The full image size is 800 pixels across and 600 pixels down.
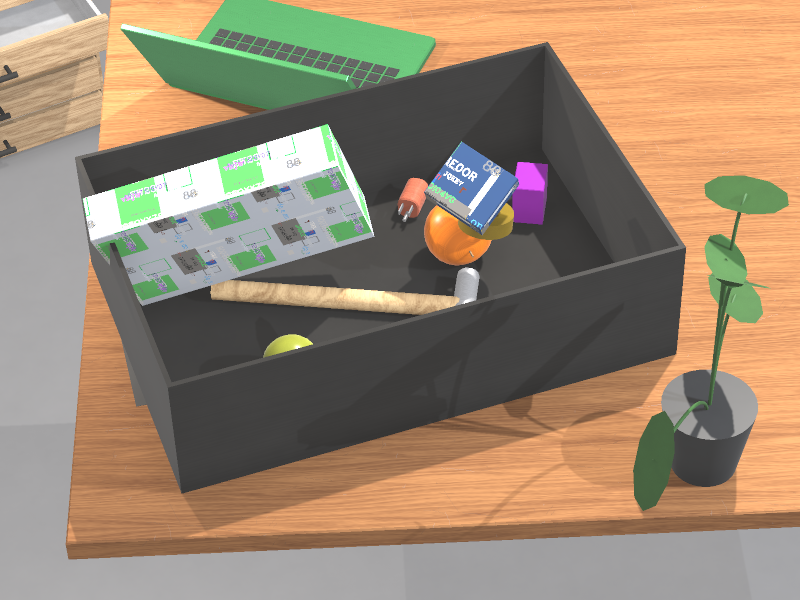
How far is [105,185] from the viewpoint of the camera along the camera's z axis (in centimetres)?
270.6

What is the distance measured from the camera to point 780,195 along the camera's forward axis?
7.520 ft

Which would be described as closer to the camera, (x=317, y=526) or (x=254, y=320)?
(x=317, y=526)

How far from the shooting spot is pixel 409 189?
282.3 centimetres

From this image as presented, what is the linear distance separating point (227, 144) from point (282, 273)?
170 millimetres

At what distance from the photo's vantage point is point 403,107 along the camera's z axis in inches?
109.82

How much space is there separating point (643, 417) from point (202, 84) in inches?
30.81

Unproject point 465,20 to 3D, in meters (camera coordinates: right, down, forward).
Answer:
(0.090, -0.383, 3.122)

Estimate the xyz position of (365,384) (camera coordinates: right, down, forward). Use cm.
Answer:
(-3.8, 9.3, 250.3)

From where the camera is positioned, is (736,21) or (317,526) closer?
(317,526)

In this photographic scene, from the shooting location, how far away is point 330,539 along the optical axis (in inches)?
97.75

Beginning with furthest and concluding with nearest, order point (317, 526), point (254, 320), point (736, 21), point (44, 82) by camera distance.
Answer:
1. point (44, 82)
2. point (736, 21)
3. point (254, 320)
4. point (317, 526)

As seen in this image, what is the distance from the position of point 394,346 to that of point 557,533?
0.27 m

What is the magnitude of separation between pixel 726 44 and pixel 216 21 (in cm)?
69.3

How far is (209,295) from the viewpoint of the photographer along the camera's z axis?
8.982ft

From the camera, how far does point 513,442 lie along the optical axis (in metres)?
2.56

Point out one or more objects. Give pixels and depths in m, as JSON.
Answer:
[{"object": "laptop", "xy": [285, 41], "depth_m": 3.076}, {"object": "box", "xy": [231, 215], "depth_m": 2.567}]

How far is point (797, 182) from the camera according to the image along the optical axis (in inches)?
112.92
